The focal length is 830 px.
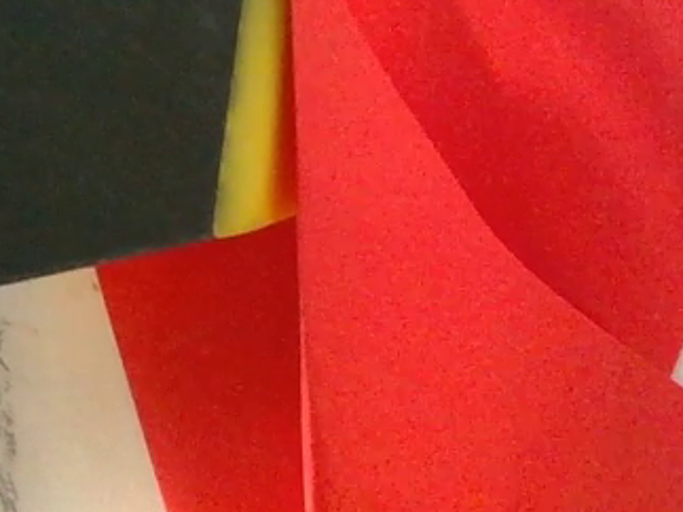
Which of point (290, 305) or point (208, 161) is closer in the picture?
point (208, 161)

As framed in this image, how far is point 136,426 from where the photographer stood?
11.9 centimetres

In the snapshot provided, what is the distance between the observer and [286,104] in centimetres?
7.6

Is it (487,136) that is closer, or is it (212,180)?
(212,180)

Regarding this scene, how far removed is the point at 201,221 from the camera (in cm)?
7.1

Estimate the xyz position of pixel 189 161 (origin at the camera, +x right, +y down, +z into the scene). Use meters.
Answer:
(-0.013, -0.008, 0.069)

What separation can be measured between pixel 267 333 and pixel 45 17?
66 mm

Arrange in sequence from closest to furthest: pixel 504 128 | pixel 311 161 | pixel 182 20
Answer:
pixel 182 20 → pixel 311 161 → pixel 504 128

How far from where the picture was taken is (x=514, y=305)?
0.362 feet

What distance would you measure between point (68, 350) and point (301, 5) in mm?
69

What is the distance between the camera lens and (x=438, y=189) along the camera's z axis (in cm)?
11.3

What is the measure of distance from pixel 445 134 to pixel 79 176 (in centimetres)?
6.8

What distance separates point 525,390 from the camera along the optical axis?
0.11 metres

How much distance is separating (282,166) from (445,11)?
0.191 feet

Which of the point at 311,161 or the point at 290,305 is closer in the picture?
the point at 311,161

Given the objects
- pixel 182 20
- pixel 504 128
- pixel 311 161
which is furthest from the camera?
pixel 504 128

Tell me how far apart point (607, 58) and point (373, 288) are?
1.87 inches

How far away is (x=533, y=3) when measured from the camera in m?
0.12

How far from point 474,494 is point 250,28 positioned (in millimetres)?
63

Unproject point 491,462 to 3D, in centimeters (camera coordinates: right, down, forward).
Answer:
(1.9, 2.6, 10.5)

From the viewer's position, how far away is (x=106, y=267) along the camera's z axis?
124mm

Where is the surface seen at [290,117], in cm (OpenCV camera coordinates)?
(-0.5, -1.3, 7.7)

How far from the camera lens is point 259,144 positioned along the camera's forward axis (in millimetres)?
74
